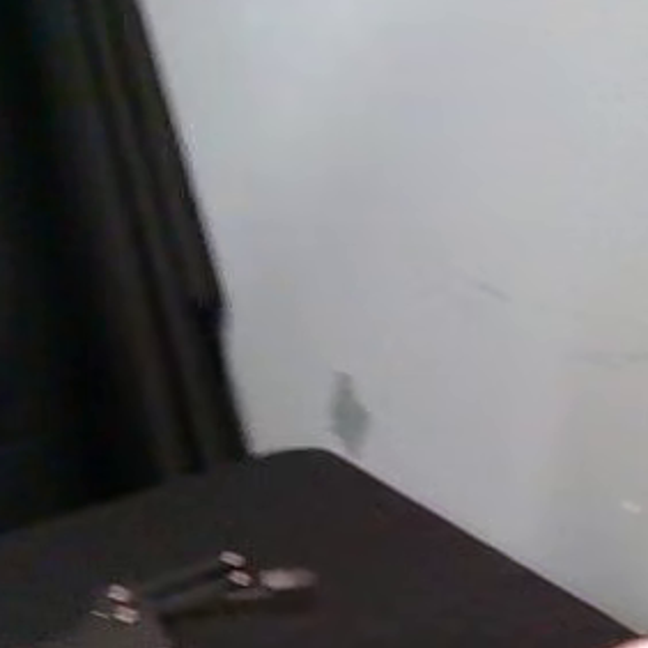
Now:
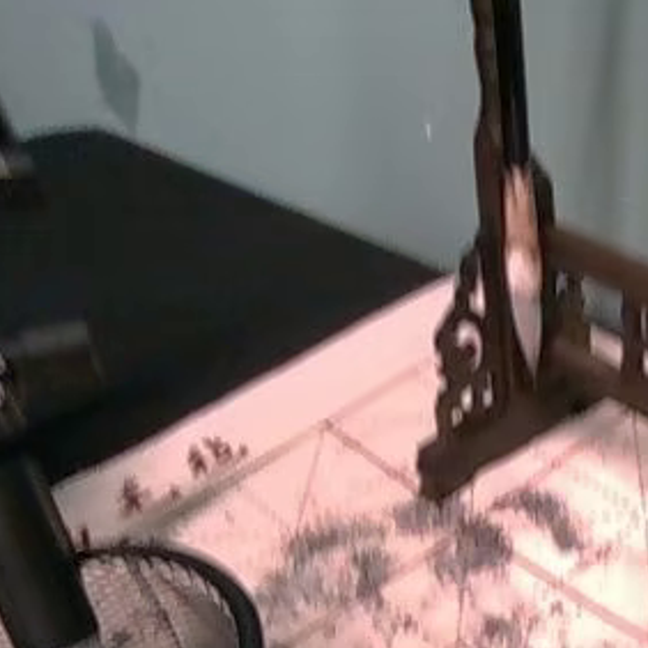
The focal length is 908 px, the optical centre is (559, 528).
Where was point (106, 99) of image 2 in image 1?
[336, 428]
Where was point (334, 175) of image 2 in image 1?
[534, 528]
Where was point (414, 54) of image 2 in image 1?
[628, 449]
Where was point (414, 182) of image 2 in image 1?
[612, 549]
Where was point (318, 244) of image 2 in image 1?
[513, 591]
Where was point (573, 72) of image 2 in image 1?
out of view
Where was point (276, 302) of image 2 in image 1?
out of view
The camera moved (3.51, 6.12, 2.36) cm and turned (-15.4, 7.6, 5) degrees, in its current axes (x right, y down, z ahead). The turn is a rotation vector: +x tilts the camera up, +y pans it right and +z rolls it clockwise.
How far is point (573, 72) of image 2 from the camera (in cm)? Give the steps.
In image 1: out of view, so can't triangulate
Estimated depth: about 39.3 cm
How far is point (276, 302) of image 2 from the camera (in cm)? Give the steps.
In image 1: out of view, so can't triangulate
Estimated depth: about 49.1 cm
